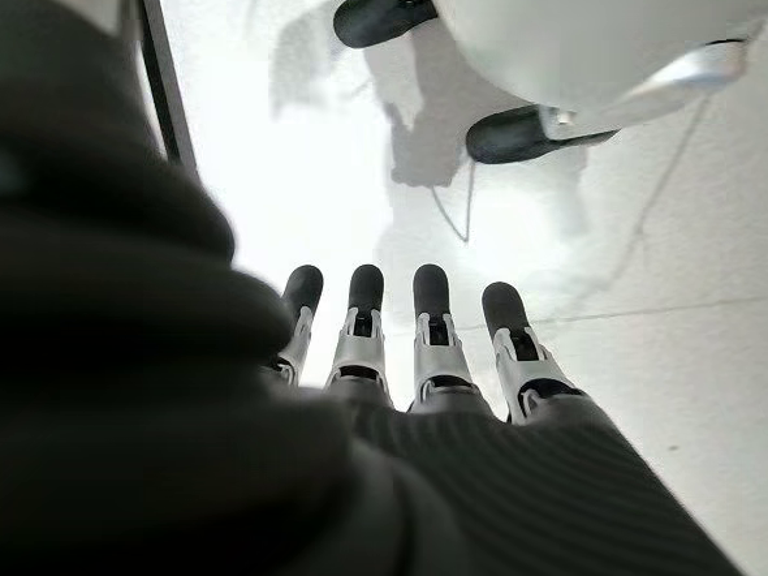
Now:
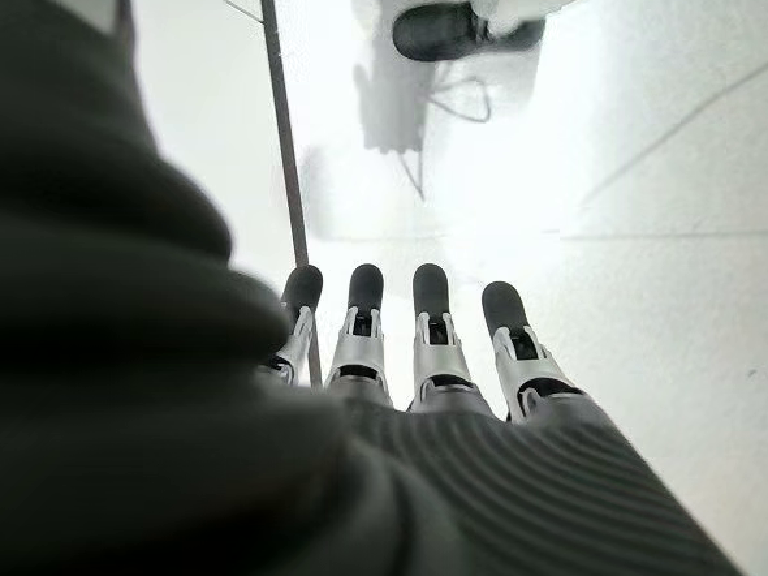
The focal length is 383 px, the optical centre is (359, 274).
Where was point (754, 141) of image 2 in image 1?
[631, 221]
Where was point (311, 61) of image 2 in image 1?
[238, 206]
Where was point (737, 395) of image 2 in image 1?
[683, 463]
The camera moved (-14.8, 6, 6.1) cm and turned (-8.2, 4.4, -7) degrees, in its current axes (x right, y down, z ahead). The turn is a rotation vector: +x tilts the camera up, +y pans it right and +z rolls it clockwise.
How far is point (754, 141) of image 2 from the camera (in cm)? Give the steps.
Same point in image 1: (631, 221)
Lens distortion: too large to triangulate
Depth ~ 44.3 cm
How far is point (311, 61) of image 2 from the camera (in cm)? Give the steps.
Same point in image 1: (238, 206)
Lens distortion: small
With the camera's turn undone = (238, 206) rotated by (8.2, -4.4, 7) degrees = (213, 128)
Disparity in x = 213 - 311 = -98 px
Pixels from centre = 213 - 359 = -146 px
Depth = (focal length * move right - pixels from centre * move ahead) / disparity = (383 * (-14.8) - (-146) * 6.1) / (-98) = (-5668.4 - (-890.6)) / (-98) = -4777.8 / (-98) = 48.8 cm
